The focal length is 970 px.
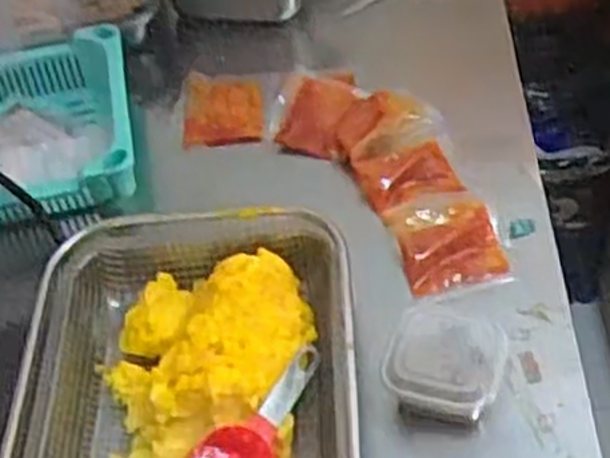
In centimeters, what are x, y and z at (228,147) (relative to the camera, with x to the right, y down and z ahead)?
(-6.2, -6.7, 81.0)

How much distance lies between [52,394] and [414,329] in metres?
0.237

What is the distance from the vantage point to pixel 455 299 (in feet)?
2.197

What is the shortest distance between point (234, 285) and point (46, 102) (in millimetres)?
311

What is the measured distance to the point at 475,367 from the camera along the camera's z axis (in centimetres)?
61.5

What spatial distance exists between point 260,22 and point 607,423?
0.509m

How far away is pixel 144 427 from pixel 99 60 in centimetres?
35.8

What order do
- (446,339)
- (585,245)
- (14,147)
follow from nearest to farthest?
(446,339)
(585,245)
(14,147)

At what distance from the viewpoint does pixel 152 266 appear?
0.699 metres

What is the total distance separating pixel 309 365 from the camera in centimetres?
63.3

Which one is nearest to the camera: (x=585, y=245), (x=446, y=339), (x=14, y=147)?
(x=446, y=339)

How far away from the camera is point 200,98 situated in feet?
2.648

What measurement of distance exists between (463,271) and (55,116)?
0.389 metres

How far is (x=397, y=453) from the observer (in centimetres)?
60.9

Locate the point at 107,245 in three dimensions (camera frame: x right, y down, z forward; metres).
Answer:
(-0.138, 0.011, 0.694)

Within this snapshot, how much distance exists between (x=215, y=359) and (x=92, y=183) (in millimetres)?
223

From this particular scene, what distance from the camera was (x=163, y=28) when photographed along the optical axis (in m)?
0.878

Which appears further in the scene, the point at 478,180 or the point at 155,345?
the point at 478,180

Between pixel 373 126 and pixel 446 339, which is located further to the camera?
pixel 373 126

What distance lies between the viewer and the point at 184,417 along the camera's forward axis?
0.615 metres

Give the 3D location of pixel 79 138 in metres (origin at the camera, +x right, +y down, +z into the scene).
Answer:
(-0.182, -0.074, 0.808)

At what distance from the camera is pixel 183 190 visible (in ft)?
2.738

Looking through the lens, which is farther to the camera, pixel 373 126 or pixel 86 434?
pixel 373 126
